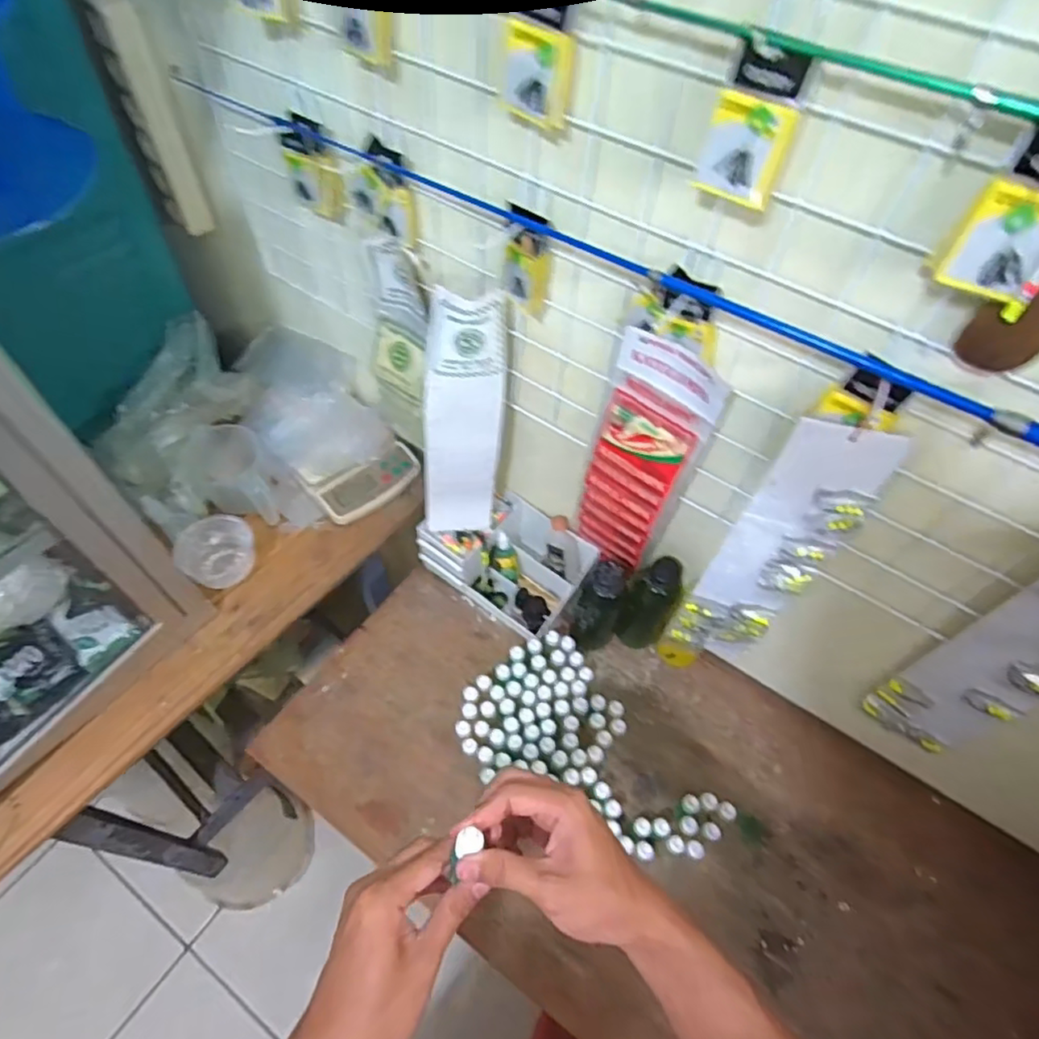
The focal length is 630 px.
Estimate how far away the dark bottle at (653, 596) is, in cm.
87.5
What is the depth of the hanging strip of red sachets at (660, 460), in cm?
72.7
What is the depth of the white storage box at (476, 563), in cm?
95.3
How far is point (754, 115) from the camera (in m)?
0.408
